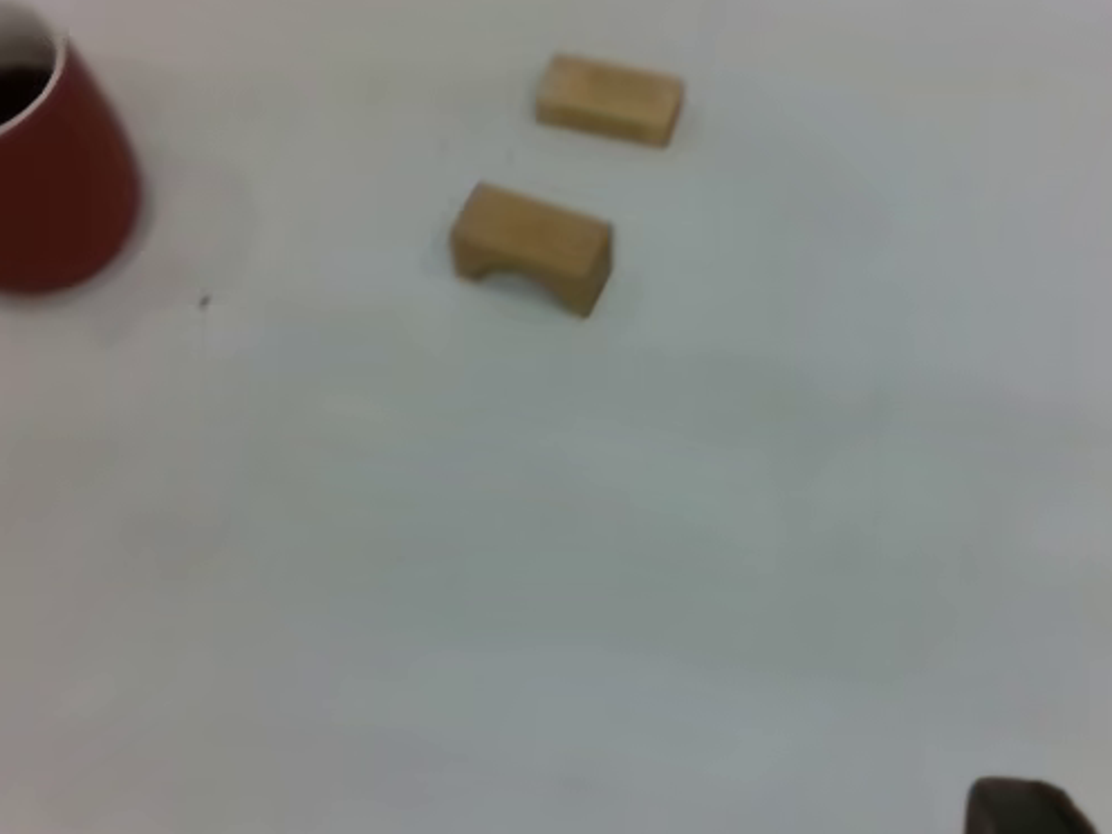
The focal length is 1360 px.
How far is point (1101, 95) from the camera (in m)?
0.617
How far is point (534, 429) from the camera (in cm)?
53.3
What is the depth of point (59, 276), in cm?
55.0
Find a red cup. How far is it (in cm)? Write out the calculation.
Pixel: (25, 207)
Edge pixels: (20, 7), (20, 292)
Size in the image = 292 − 7 = 285 px
Actual size ≈ 10.8 cm
Distance from the camera = focal length × actual size ÷ size in the image = 1360 × 10.8 ÷ 285 = 51.5 cm
